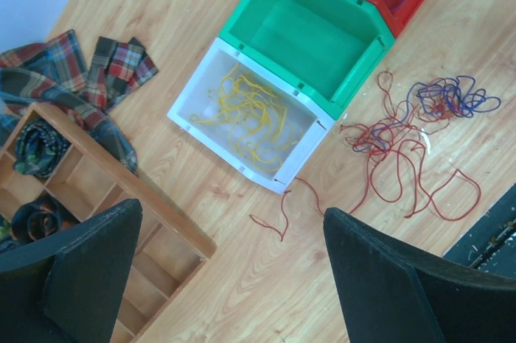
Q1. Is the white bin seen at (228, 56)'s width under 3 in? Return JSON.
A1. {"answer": false}

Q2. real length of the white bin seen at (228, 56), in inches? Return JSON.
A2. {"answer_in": 7.3}

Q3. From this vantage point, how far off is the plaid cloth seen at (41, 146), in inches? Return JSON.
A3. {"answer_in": 17.9}

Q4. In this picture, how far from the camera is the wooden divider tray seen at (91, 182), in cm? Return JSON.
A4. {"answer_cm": 50.9}

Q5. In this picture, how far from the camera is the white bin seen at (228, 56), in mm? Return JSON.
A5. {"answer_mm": 405}

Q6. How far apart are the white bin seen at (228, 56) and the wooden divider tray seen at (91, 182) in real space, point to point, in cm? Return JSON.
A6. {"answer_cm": 29.6}

